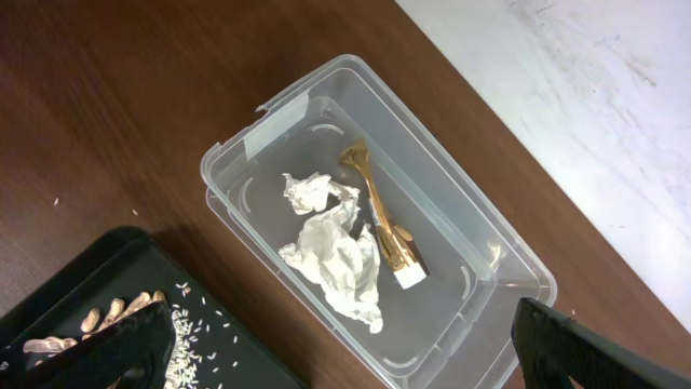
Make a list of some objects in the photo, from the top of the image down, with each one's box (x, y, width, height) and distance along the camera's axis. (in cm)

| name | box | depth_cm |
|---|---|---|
| clear plastic container | [201, 55, 355, 333] | 41.2 |
| crumpled white paper | [279, 173, 104, 161] | 35.6 |
| black tray | [0, 227, 306, 162] | 33.5 |

